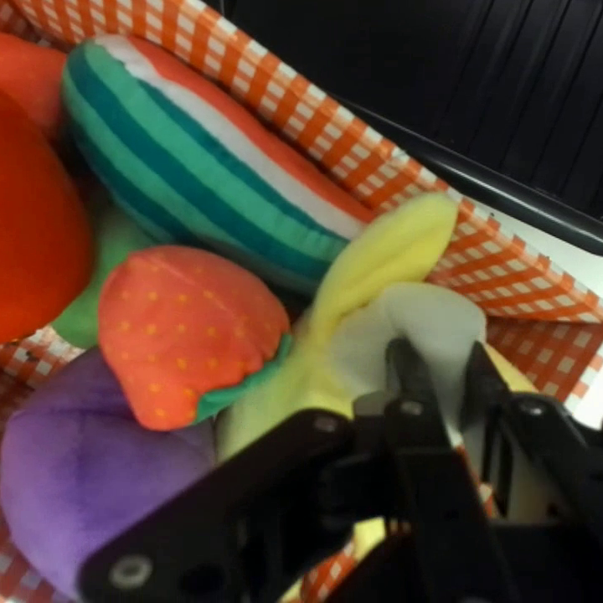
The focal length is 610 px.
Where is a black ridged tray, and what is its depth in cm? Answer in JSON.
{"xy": [534, 101], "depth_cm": 29.6}
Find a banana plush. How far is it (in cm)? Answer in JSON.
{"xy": [284, 385], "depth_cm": 18.2}
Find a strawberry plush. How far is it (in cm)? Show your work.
Position in the image: (182, 326)
Opposite edges: (109, 366), (265, 285)
Size in pixels = √((265 - 109)² + (366 - 285)²) = 176 px
True size ≈ 5.0 cm
Distance from the camera = focal length × true size / size in pixels = 610 × 5.0 / 176 = 17.3 cm
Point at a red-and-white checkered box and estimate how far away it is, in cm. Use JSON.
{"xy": [292, 101], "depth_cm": 18.8}
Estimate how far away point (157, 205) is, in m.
0.188
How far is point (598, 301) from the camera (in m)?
0.205
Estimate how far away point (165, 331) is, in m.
0.168
